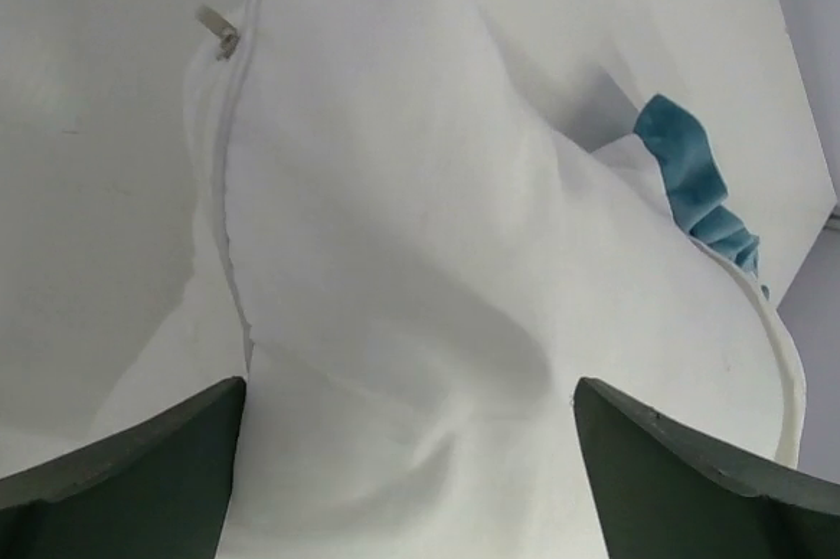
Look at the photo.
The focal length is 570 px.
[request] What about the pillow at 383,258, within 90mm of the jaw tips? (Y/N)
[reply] Y
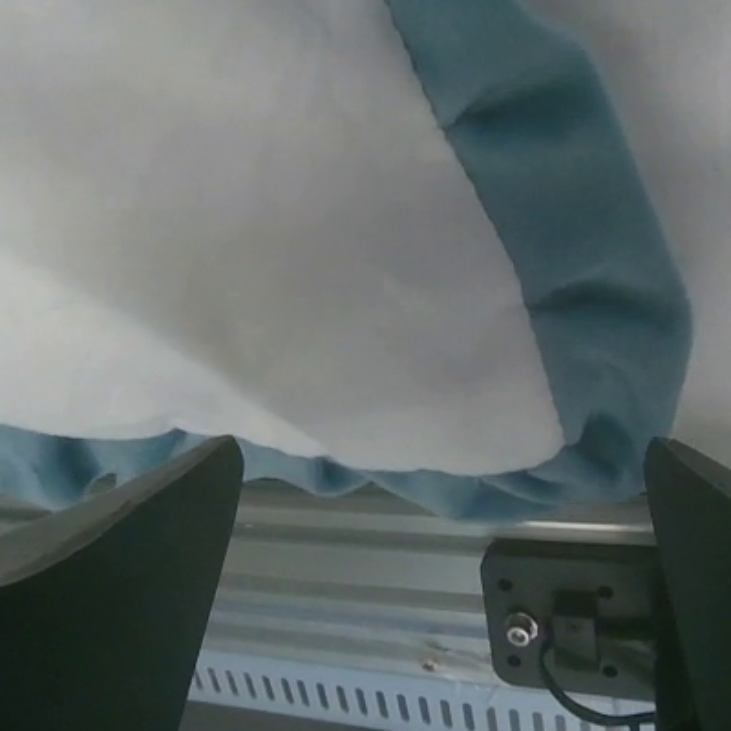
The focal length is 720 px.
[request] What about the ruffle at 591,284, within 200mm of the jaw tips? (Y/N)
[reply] Y
